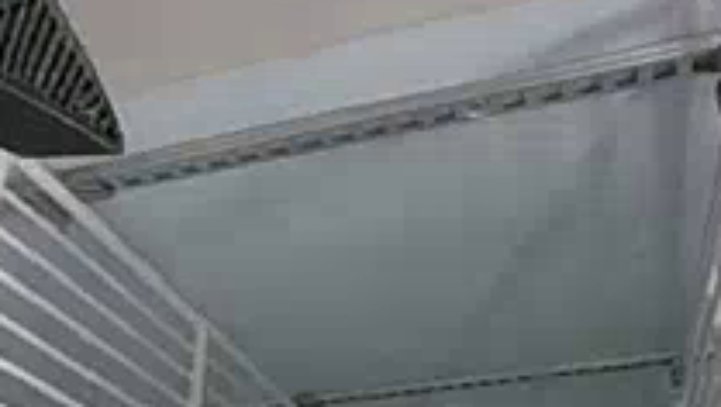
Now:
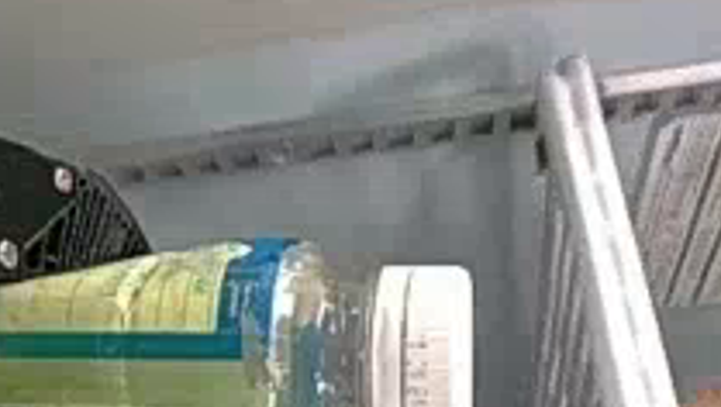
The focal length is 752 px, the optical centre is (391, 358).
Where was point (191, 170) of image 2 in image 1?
[393, 128]
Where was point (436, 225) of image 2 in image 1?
[609, 167]
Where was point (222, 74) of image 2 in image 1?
[431, 41]
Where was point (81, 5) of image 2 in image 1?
out of view
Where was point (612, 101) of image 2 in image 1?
out of view
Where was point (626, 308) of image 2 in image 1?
out of view
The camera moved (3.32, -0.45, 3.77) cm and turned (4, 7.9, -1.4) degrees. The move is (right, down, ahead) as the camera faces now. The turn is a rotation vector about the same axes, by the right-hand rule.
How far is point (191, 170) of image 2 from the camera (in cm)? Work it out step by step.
Match in image 1: (393, 128)
Lens distortion: small
With the camera's turn undone = (393, 128) rotated by (-4, -7.9, 1.4) degrees = (295, 182)
Parallax in x = 295 - 191 = 104 px
Pixels from centre = 295 - 391 = -96 px
Depth = (focal length * move right - pixels from centre * move ahead) / parallax = (752 * 3.32 - (-96) * 3.77) / 104 = (2496.64 - (-361.92)) / 104 = 2858.56 / 104 = 27.5 cm
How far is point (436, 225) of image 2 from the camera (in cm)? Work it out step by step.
Match in image 1: (609, 167)
Lens distortion: small
With the camera's turn undone = (609, 167) rotated by (-4, -7.9, 1.4) degrees = (502, 231)
Parallax in x = 502 - 436 = 66 px
Pixels from centre = 502 - 391 = 111 px
Depth = (focal length * move right - pixels from centre * move ahead) / parallax = (752 * 3.32 - 111 * 3.77) / 66 = (2496.64 - 418.47) / 66 = 2078.17 / 66 = 31.5 cm
